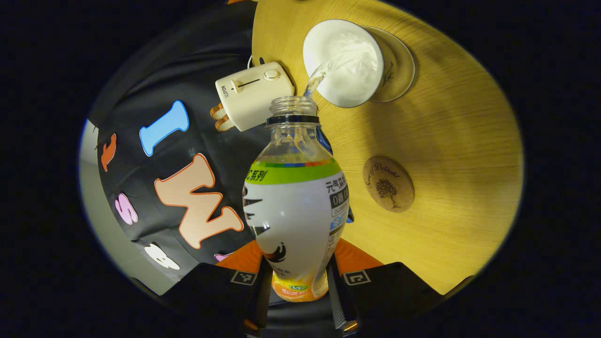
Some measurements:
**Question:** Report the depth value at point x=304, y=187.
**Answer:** 67 millimeters

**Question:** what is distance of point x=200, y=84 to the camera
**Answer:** 431 millimeters

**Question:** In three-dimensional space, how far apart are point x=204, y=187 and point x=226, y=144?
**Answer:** 214 millimeters

